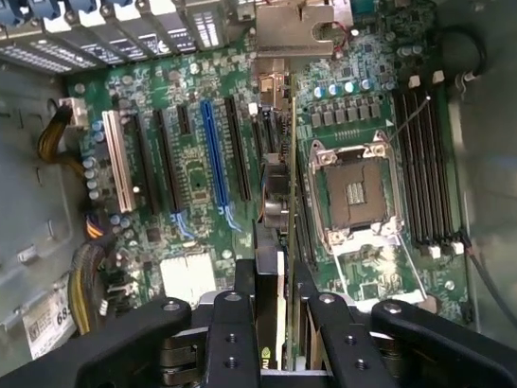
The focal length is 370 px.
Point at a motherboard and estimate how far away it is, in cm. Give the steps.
Location: (185, 143)
Opposite edges: (91, 201), (452, 154)
Apparent size = sqrt((452 - 91)**2 + (201 - 154)**2) = 364 px
Actual size ~ 31.9 cm
Distance from the camera = focal length * actual size / apparent size = 370 * 31.9 / 364 = 32.4 cm
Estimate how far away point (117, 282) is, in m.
0.330
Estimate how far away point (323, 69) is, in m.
0.319
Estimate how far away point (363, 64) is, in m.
0.319
